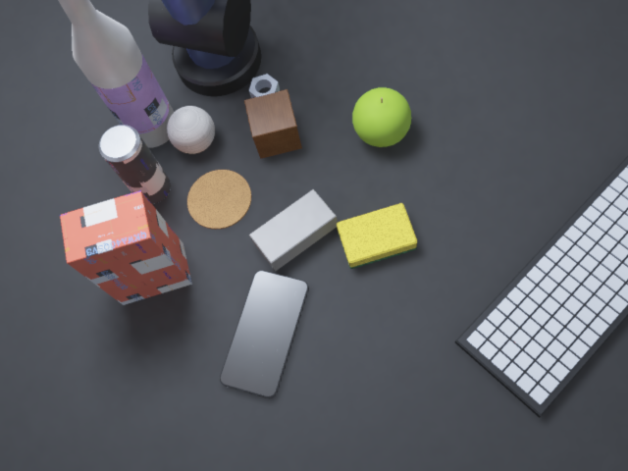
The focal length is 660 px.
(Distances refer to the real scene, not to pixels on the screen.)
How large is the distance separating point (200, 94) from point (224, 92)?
0.135 feet

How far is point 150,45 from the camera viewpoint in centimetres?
104.6

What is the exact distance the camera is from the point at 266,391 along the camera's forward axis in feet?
2.67

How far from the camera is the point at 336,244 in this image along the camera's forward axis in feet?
2.91

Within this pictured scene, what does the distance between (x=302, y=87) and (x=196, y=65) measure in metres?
0.16

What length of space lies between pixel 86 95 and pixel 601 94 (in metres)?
0.76

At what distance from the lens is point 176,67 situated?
984mm

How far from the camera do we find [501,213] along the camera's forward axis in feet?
2.88

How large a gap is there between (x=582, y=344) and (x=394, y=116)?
371 millimetres

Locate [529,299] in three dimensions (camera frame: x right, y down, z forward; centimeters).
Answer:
(26.7, 8.0, 81.3)

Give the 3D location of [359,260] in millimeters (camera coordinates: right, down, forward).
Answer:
(59, 32, 848)

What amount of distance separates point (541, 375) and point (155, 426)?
0.47 metres

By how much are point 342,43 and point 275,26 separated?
0.373 feet

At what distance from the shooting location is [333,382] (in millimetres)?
818

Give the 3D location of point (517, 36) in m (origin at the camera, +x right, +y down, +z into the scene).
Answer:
(0.304, -0.297, 0.980)

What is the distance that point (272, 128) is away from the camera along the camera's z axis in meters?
0.89

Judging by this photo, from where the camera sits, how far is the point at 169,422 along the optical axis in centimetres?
82.1

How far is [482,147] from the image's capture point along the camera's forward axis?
3.010ft
